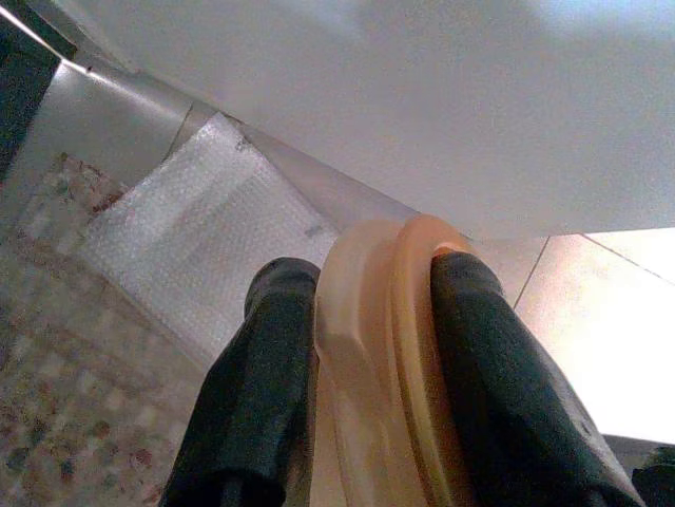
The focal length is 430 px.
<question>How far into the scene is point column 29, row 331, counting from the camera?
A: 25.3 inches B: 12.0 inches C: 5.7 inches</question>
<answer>A</answer>
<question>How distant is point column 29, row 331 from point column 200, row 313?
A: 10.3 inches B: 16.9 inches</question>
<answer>A</answer>
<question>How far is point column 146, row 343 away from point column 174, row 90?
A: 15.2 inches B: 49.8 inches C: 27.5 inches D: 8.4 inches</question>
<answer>A</answer>
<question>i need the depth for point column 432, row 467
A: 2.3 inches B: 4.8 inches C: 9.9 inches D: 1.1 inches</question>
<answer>A</answer>
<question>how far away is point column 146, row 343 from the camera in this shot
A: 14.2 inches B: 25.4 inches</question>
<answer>B</answer>
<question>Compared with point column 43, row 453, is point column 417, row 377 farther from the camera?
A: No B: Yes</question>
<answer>A</answer>
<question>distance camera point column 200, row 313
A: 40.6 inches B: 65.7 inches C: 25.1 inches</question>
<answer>C</answer>
